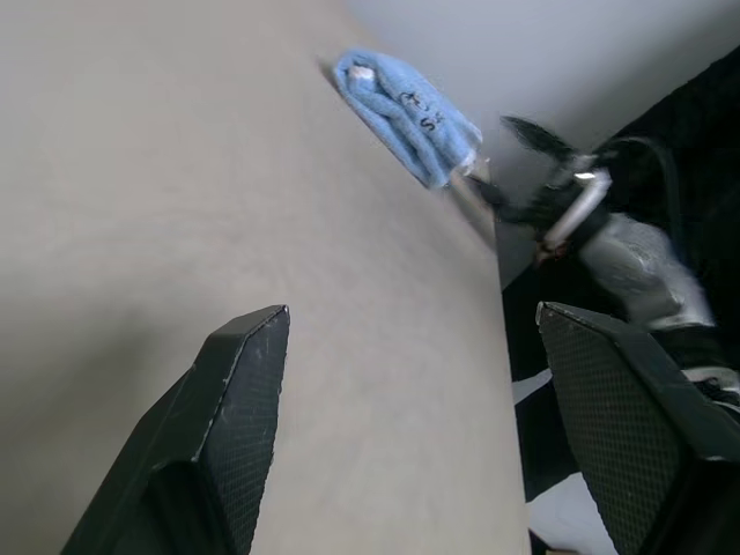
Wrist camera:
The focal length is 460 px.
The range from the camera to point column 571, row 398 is 0.089 meters.
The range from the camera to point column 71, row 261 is 0.132 meters.
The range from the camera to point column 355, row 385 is 0.198 meters.
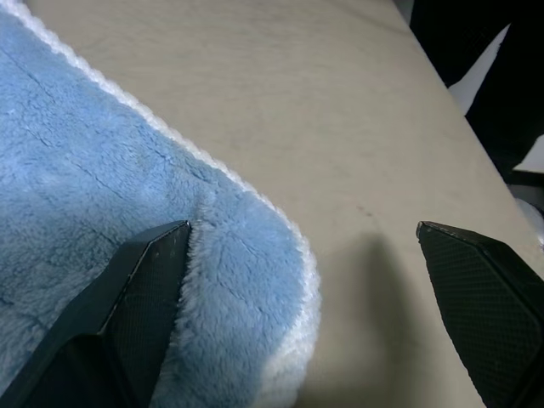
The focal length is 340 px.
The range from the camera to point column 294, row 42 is 0.189 meters.
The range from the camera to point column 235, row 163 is 0.122 meters.
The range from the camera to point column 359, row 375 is 0.090 meters.
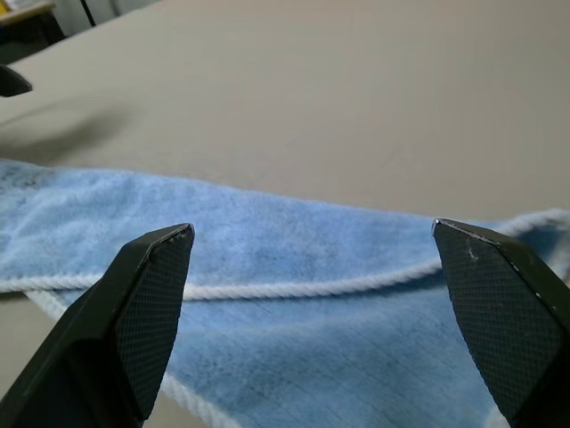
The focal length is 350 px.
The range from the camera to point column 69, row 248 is 0.254 meters.
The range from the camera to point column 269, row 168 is 0.292 meters.
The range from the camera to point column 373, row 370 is 0.155 meters.
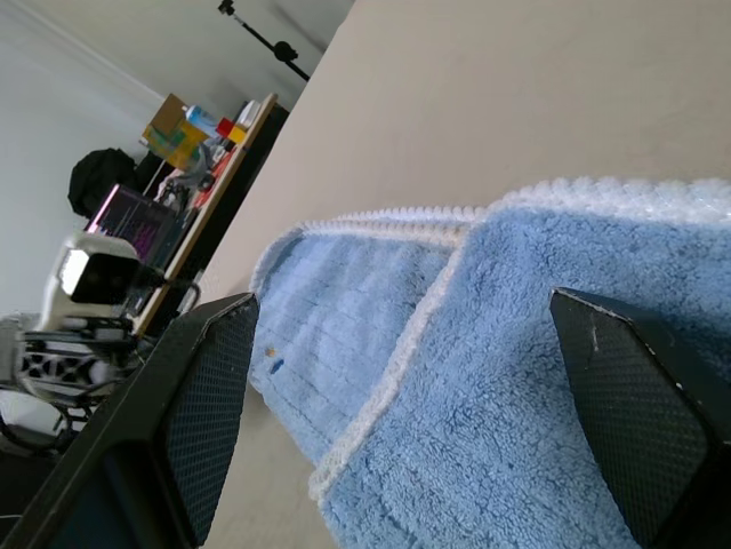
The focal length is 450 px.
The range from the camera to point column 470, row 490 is 0.096 meters.
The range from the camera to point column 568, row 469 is 0.086 meters.
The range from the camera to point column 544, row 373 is 0.097 meters.
